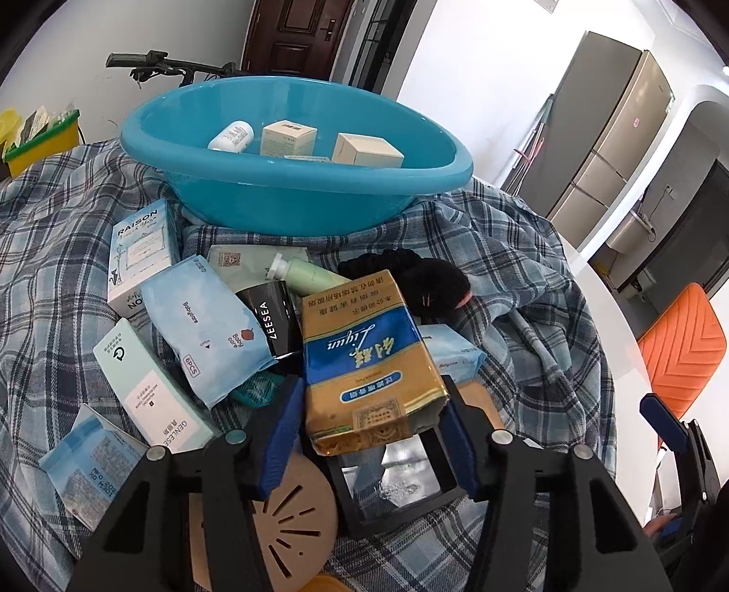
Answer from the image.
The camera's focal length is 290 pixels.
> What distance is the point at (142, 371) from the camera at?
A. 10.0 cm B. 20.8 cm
A.
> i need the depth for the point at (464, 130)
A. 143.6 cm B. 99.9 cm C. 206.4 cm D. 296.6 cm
A.
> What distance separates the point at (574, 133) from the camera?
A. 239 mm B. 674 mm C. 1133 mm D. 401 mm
C.
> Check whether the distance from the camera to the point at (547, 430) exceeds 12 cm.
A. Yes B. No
A.
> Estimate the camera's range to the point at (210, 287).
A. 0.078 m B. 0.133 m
B.
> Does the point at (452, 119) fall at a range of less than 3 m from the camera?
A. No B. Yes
B.
